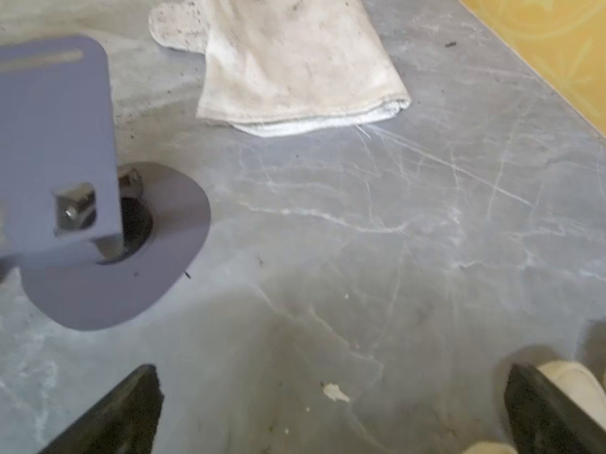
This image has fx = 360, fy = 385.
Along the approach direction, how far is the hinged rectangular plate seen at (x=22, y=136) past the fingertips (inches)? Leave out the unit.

2.3

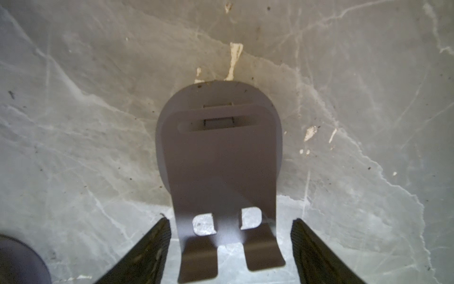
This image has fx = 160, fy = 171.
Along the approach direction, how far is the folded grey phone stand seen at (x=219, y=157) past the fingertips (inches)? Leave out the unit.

0.3

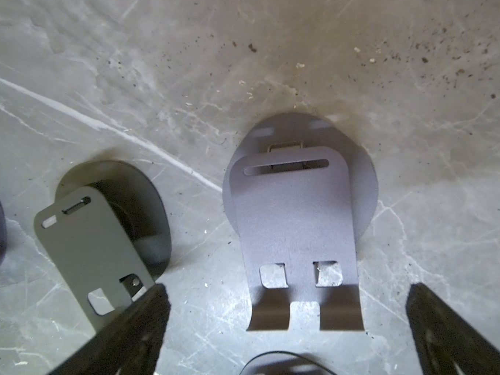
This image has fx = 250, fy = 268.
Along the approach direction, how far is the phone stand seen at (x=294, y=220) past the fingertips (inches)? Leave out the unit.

1.4

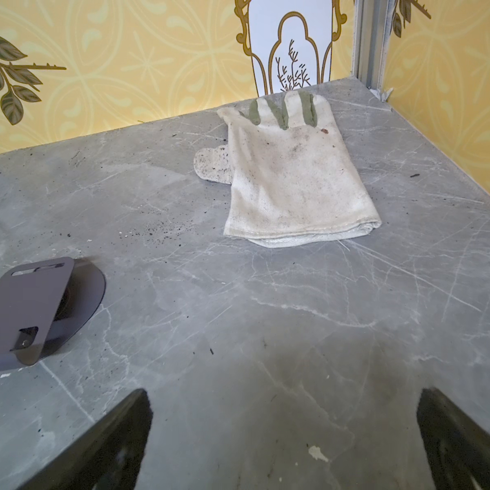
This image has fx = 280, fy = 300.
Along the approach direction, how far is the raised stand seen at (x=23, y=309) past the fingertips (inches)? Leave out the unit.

3.8

